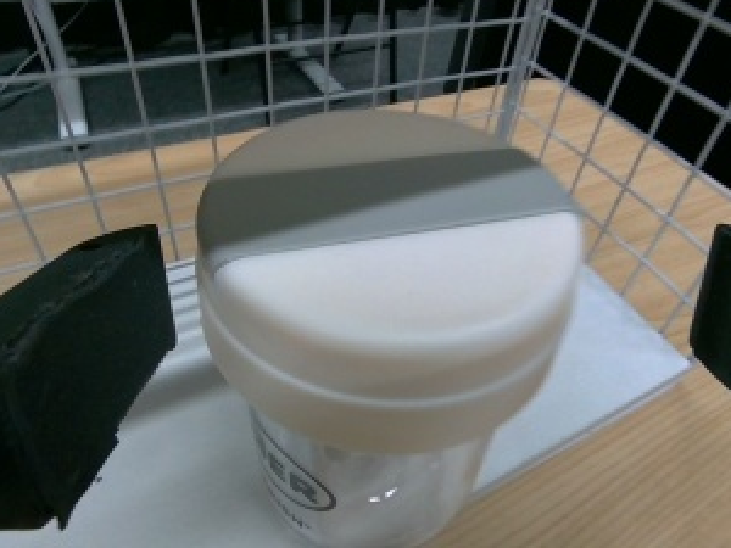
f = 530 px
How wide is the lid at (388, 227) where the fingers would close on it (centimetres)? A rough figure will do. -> 7 cm
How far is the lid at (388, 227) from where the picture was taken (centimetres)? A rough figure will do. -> 10 cm
